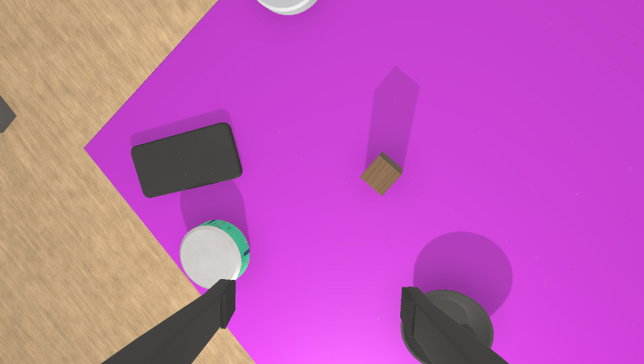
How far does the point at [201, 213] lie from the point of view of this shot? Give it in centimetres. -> 52.5
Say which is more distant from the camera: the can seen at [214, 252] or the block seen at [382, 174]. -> can
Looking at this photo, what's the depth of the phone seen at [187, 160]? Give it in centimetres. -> 50.7
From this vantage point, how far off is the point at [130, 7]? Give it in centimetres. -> 146.5
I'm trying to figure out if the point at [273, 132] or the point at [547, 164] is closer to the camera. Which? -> point at [547, 164]
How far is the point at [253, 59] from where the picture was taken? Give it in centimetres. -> 47.1
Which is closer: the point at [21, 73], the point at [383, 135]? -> point at [383, 135]
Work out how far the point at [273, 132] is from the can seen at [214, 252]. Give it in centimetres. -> 16.6
